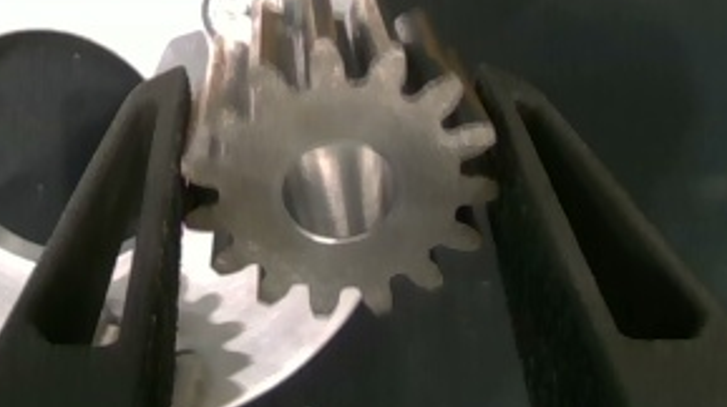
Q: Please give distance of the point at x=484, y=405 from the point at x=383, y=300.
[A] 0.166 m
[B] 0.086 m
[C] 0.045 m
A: [B]
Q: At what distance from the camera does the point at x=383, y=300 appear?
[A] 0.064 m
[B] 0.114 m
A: [B]
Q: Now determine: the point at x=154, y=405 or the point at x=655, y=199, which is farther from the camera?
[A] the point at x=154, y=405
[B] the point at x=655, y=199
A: [B]
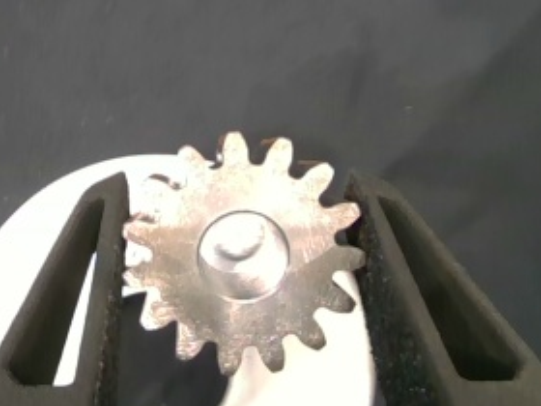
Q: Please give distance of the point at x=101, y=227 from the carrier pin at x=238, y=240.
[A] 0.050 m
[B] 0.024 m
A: [B]
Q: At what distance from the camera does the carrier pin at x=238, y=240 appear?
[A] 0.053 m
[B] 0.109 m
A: [B]
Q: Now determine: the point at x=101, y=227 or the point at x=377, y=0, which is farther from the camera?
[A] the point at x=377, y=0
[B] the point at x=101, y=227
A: [A]
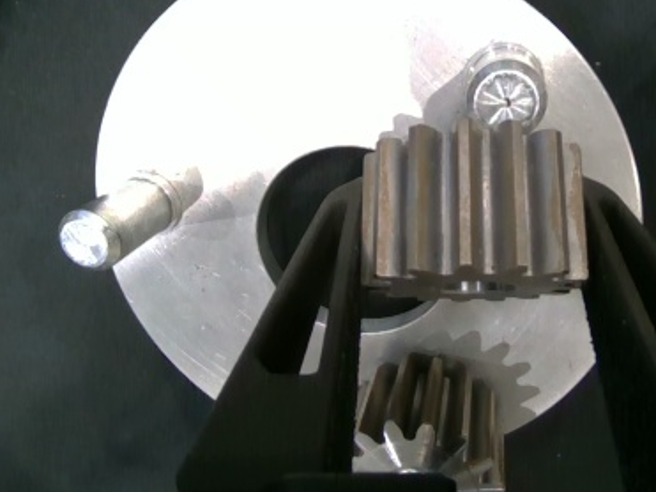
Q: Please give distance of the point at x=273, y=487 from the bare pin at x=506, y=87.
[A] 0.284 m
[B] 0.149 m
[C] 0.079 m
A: [C]
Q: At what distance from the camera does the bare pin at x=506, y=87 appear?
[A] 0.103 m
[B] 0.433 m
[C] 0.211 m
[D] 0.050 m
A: [A]
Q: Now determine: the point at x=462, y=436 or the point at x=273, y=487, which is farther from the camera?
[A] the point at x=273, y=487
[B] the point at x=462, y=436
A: [B]
